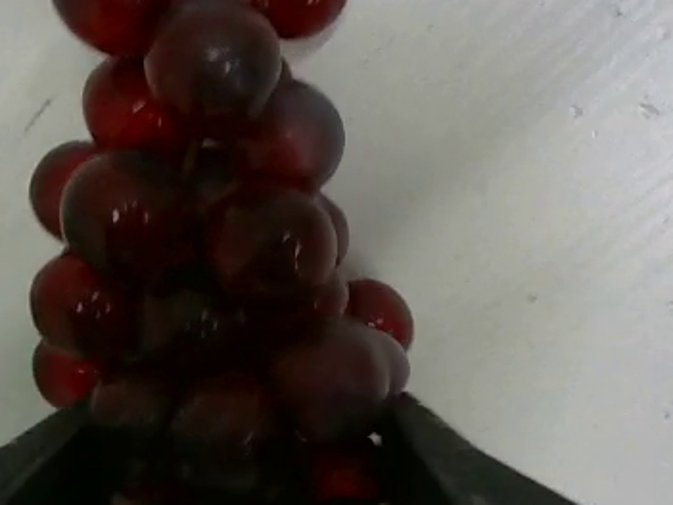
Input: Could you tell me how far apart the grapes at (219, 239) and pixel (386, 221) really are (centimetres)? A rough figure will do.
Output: 6 cm
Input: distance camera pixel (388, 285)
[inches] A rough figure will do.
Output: 6 in
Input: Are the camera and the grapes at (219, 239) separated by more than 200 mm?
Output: no
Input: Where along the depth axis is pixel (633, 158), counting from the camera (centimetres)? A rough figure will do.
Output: 15 cm
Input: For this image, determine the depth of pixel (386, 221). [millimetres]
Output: 162 mm
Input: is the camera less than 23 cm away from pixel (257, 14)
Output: yes
